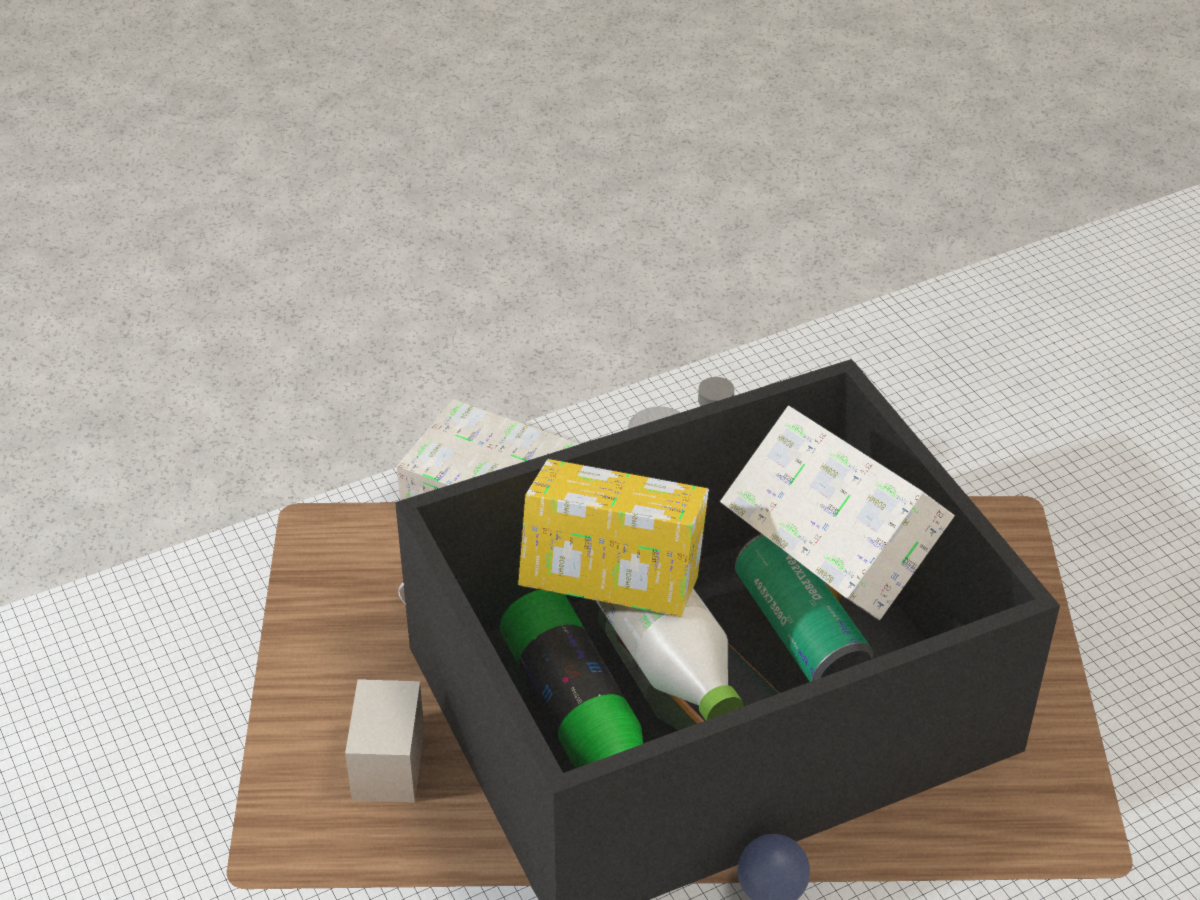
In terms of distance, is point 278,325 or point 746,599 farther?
point 278,325

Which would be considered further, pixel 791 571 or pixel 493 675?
pixel 791 571

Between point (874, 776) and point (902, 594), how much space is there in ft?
0.699

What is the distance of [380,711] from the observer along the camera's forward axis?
149.1cm

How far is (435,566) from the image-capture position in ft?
4.747

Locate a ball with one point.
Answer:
[773, 869]

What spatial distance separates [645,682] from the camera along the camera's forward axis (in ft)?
5.045

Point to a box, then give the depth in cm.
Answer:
(837, 511), 144.7 cm

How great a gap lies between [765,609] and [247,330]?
5.220 ft

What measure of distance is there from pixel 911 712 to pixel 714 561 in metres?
0.300

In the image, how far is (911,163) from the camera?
3.261 m

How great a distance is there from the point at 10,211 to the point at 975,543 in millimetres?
2132

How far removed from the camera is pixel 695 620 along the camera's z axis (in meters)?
1.456

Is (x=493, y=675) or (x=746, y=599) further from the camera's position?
(x=746, y=599)

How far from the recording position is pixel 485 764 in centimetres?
147.0

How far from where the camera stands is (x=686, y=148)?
10.800ft

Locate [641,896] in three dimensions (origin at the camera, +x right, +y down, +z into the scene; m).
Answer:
(0.030, 0.325, 1.429)

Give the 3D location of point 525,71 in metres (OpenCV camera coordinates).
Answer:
(-0.131, -0.667, 3.463)

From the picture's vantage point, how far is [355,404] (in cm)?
282.7
